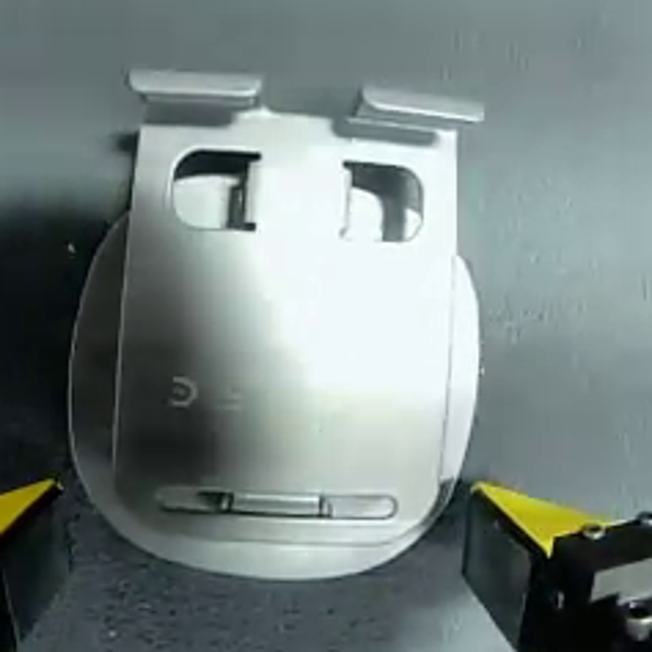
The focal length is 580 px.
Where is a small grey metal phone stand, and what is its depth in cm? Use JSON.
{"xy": [273, 370], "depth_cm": 9.9}
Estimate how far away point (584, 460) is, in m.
0.118
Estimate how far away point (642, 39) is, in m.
0.125
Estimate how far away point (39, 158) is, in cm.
11.8
